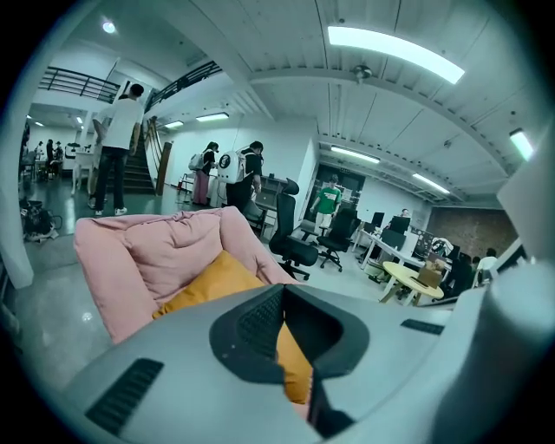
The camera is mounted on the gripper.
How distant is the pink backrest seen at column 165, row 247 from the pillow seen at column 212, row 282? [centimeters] 16.0 cm
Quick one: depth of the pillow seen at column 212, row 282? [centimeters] 32.9 cm
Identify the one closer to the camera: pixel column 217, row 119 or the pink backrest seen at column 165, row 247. The pink backrest seen at column 165, row 247
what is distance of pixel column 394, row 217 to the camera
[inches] 78.0 in
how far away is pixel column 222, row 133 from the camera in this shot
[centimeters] 300.0 cm
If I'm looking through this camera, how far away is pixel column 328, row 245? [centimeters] 209.9 cm
